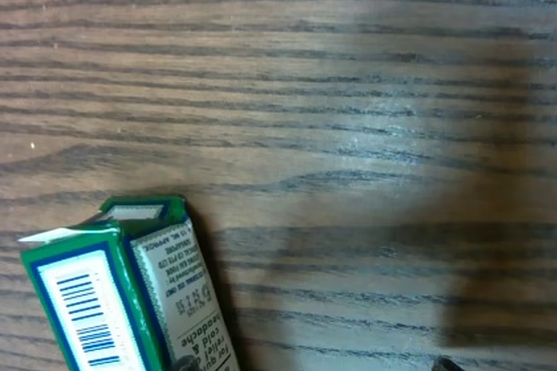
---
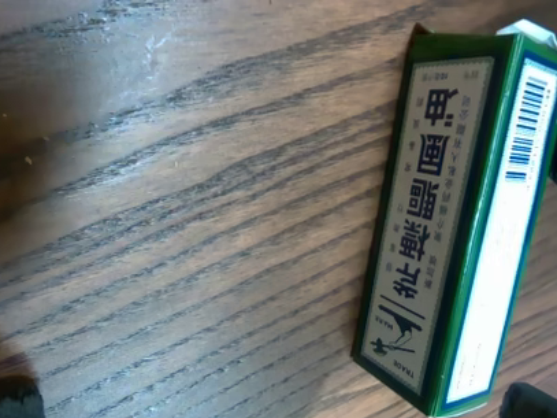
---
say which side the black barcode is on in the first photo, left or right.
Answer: Left
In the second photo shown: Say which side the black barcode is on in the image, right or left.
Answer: Right
